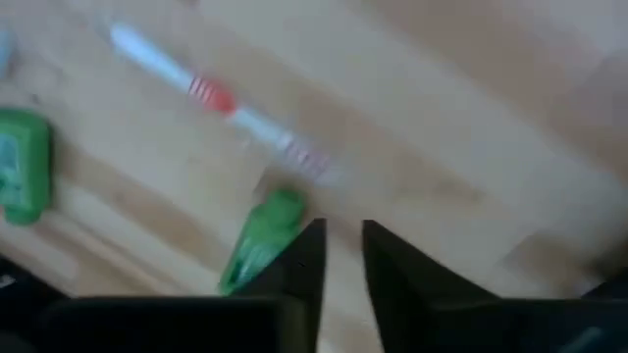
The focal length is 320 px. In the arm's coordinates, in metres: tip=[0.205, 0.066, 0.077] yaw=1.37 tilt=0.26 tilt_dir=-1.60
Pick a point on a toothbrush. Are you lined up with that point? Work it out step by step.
Toothbrush: pixel (221, 98)
Spot straight below the gripper: (371, 152)
Gap right in the picture ≈ -0.094 m
Gap up in the picture ≈ 0.028 m
Picture right, in the arm's axes = (cos(yaw), sin(yaw)) = (cos(1.37), sin(1.37)) = (0.199, 0.980)
Picture up, in the arm's axes = (-sin(yaw), cos(yaw)) = (-0.980, 0.199)
Move = gap right × picture right + gap up × picture up = -0.094 × (0.199, 0.980) + 0.028 × (-0.980, 0.199) = (-0.046, -0.087) m
Target = tip + move = (0.205, 0.066) + (-0.046, -0.087) = (0.159, -0.021) m
Length of the move = √((-0.046)² + (-0.087)²) = 0.098 m
Lined up (within 0.02 m)? 0.098 ≥ 0.02, so no
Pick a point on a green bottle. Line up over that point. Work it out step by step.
Green bottle: pixel (261, 240)
Spot straight below the gripper: (371, 152)
Gap right in the picture ≈ -0.059 m
Gap up in the picture ≈ -0.051 m
Picture right, in the arm's axes = (cos(yaw), sin(yaw)) = (cos(1.37), sin(1.37)) = (0.199, 0.980)
Picture up, in the arm's axes = (-sin(yaw), cos(yaw)) = (-0.980, 0.199)
Move = gap right × picture right + gap up × picture up = -0.059 × (0.199, 0.980) + (-0.051) × (-0.980, 0.199) = (0.038, -0.068) m
Target = tip + move = (0.205, 0.066) + (0.038, -0.068) = (0.243, -0.002) m
Length of the move = √(0.038² + (-0.068)²) = 0.078 m
Lined up to begin with (within 0.02 m)? 0.078 ≥ 0.02, so no
